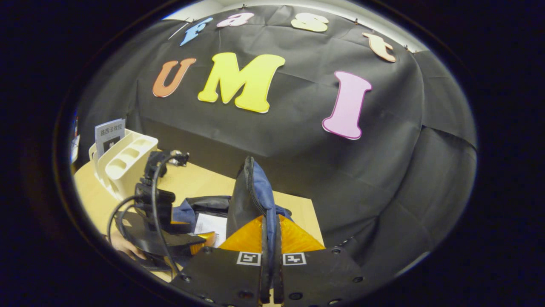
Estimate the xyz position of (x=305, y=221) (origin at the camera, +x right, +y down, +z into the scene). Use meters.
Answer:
(0.149, 0.258, 0.524)

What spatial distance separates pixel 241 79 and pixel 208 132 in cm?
31.2

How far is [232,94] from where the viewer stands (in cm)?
51.8

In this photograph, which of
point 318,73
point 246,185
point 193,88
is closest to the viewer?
point 246,185

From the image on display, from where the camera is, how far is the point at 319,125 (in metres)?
0.497

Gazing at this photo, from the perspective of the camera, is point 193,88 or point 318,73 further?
point 193,88

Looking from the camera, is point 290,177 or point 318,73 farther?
point 290,177

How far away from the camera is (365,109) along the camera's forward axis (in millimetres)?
425

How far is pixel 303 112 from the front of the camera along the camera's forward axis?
0.493 m

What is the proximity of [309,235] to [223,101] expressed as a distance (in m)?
0.632

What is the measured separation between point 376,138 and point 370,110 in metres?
0.137

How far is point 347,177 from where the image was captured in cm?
55.6

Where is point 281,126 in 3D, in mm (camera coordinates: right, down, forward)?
(47, -177, 531)

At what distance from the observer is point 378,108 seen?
409 mm

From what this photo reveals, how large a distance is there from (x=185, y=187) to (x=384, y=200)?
94.9 centimetres

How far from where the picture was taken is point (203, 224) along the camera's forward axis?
331mm

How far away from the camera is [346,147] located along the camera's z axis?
0.506 metres

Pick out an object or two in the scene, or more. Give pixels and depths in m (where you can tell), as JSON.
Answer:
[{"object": "white book", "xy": [210, 224], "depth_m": 0.345}, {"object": "cream bookshelf", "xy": [128, 157]}]
